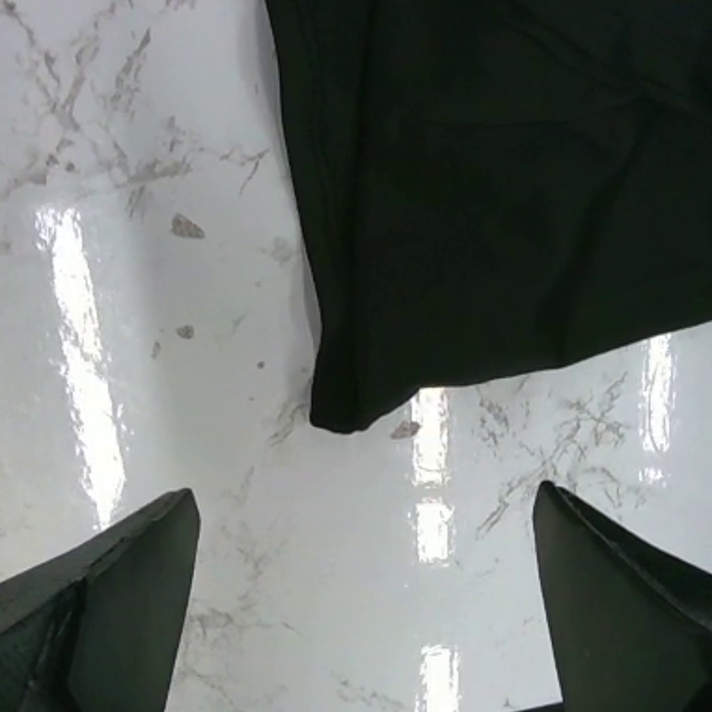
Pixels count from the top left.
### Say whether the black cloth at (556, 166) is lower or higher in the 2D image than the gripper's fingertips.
higher

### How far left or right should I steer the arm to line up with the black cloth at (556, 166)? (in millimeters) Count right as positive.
66

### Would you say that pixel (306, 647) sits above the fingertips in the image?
no

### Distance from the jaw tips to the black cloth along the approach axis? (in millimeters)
146

